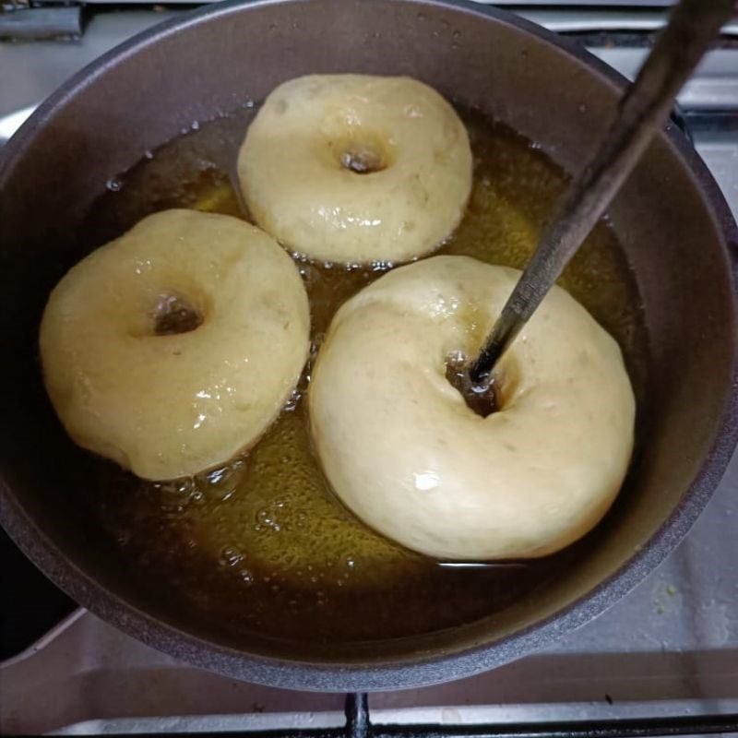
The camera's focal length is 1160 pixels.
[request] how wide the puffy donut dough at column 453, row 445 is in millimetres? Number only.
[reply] 103
